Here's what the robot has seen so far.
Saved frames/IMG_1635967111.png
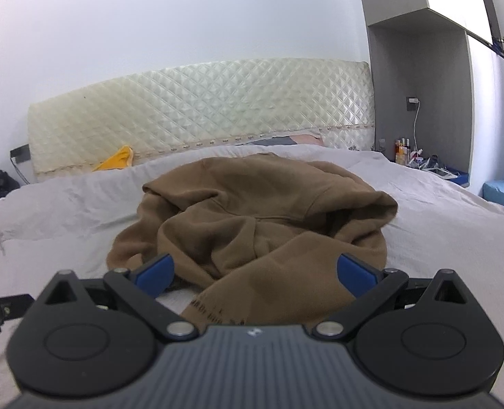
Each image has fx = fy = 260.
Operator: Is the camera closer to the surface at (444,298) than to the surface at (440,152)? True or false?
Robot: true
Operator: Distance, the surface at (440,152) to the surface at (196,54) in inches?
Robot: about 63.8 inches
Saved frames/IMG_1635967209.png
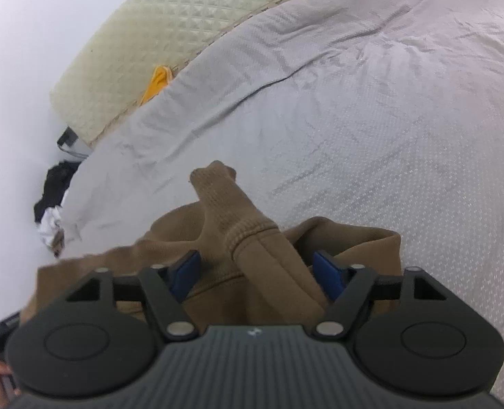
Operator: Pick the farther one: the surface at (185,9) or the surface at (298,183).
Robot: the surface at (185,9)
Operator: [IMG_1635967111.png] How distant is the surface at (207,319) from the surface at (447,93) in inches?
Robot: about 71.1 inches
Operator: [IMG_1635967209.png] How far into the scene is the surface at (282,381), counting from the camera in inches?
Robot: about 1.7 inches
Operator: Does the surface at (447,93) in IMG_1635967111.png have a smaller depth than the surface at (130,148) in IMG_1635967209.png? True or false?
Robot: false
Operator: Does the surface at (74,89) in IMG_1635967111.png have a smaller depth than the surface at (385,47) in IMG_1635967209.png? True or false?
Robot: false
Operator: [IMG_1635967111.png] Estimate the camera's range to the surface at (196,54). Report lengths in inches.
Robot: about 41.6 inches
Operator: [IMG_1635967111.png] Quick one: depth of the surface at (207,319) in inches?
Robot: about 9.6 inches
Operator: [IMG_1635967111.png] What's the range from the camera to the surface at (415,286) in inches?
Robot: about 3.0 inches
